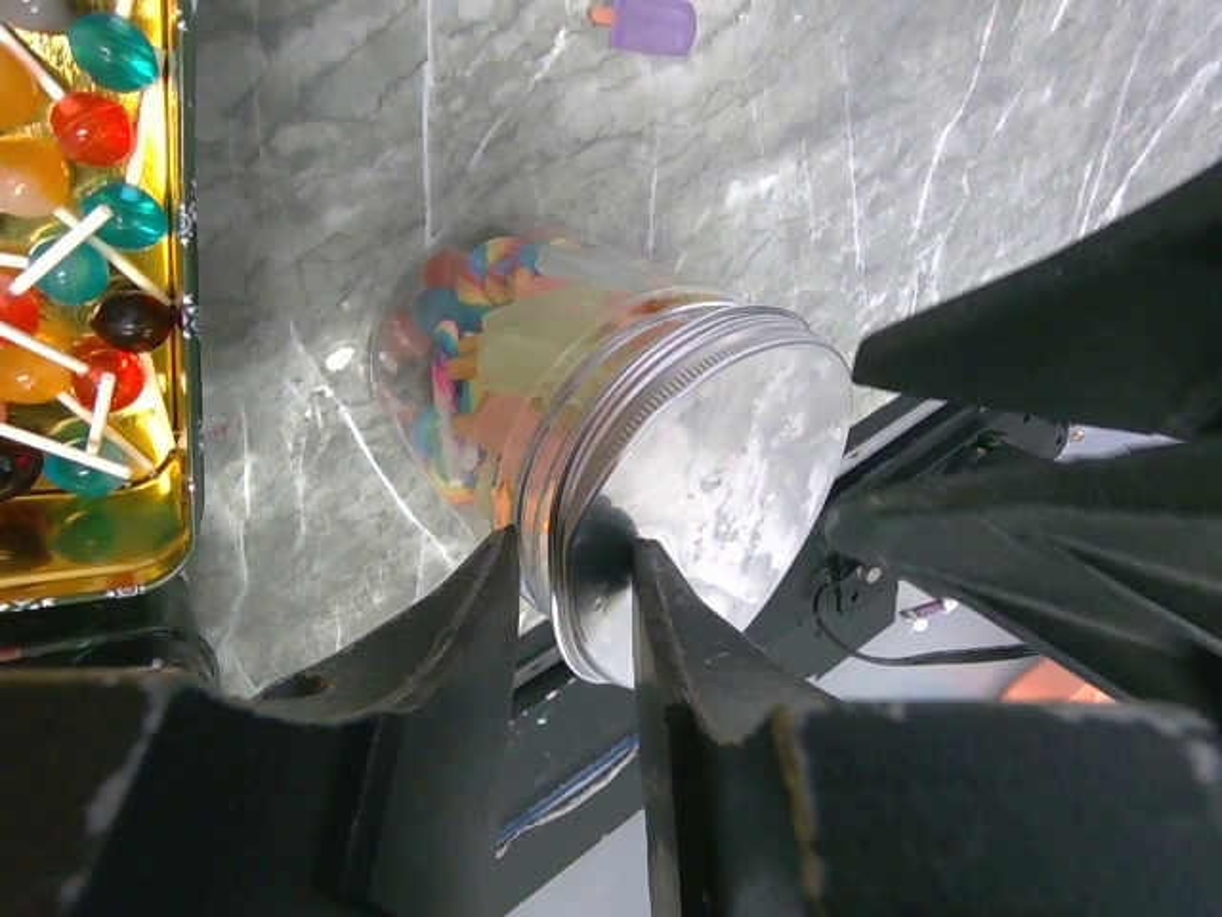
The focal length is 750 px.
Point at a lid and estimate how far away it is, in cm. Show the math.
Pixel: (711, 447)
Edges: (594, 680), (779, 309)
Span in pixels = √((779 − 594)² + (680 − 309)²) = 415 px
Real span ≈ 8.4 cm
Distance from the camera = focal length × real span ÷ span in pixels = 750 × 8.4 ÷ 415 = 15.2 cm
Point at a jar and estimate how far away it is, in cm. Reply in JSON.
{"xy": [596, 402], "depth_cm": 13.6}
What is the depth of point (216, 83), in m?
0.167
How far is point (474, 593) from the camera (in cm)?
10.7
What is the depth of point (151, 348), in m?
0.167
